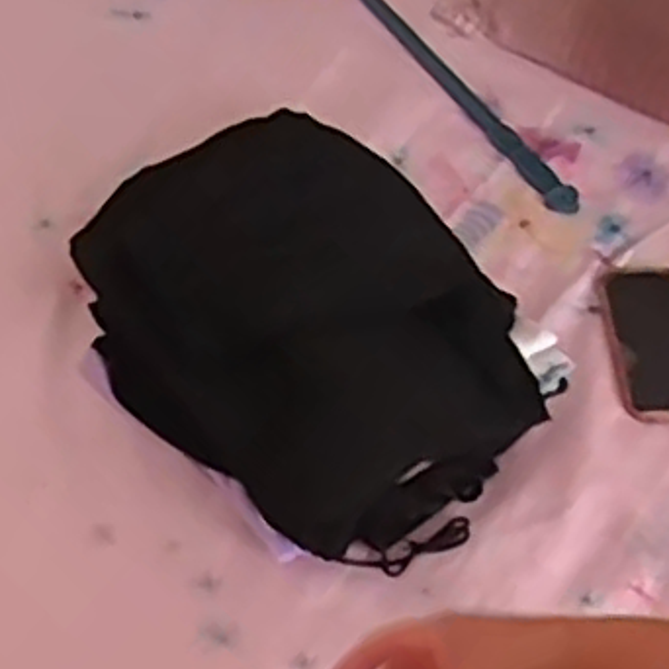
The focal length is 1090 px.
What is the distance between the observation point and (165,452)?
90.8cm

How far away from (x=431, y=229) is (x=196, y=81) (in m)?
0.404

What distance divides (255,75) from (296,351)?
1.483 feet

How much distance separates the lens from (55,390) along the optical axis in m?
0.938

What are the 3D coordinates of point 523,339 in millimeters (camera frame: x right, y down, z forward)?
(150, 4, 872)

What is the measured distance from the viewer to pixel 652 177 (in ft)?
3.693

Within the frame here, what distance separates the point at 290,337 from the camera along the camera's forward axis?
2.733ft

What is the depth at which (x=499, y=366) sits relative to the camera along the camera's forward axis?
2.715 feet

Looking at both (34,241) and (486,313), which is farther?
(34,241)

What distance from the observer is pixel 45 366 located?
3.125ft

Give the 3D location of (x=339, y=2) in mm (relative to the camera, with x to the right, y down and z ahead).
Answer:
(5, -365, 1210)

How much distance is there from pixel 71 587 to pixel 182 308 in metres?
0.235

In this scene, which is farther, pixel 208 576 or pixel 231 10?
pixel 231 10

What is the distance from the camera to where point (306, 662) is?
816 millimetres

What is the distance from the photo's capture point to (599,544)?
868 mm

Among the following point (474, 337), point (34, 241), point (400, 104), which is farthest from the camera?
point (400, 104)

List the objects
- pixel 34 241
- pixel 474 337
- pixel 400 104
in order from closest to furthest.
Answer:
pixel 474 337, pixel 34 241, pixel 400 104

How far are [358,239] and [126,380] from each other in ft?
0.784

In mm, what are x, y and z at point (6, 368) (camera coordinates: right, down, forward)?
(-286, 30, 950)

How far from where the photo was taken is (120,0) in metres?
1.235

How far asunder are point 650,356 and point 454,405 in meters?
0.266

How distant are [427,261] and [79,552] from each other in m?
0.360

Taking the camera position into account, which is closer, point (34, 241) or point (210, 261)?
point (210, 261)
